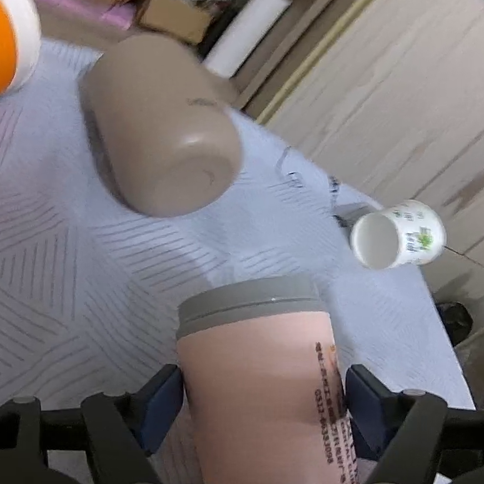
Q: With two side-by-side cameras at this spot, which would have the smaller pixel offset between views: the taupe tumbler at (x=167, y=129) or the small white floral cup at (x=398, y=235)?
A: the small white floral cup
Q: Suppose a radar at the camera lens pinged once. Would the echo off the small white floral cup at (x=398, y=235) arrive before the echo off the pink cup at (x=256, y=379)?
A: no
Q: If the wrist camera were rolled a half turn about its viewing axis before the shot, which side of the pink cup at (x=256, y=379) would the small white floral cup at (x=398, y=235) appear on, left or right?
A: left
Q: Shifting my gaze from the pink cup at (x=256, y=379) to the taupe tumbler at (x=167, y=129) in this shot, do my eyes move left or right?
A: left
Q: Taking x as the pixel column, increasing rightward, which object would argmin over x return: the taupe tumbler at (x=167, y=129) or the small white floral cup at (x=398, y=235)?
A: the taupe tumbler
